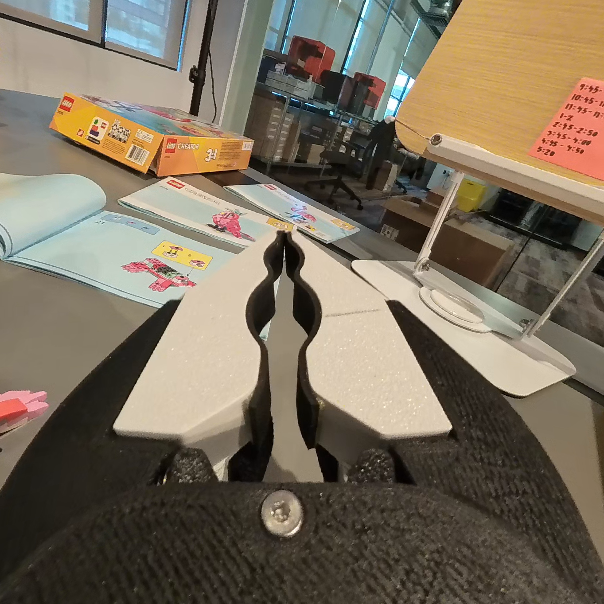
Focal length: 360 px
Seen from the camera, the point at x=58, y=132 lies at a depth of 513 millimetres.
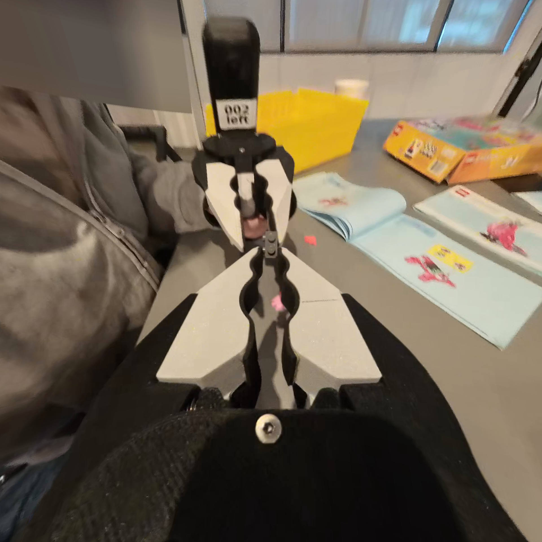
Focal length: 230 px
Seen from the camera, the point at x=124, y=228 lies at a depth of 240 millimetres.
